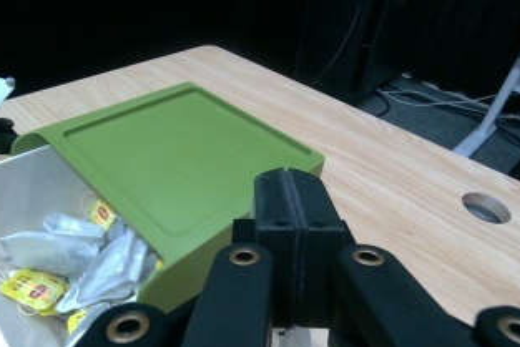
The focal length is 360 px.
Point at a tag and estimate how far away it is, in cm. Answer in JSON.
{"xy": [32, 288], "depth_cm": 23.7}
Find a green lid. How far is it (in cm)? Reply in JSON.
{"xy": [170, 151], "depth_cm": 22.3}
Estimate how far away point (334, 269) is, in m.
0.074
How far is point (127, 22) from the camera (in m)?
1.143
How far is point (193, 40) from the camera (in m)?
1.407
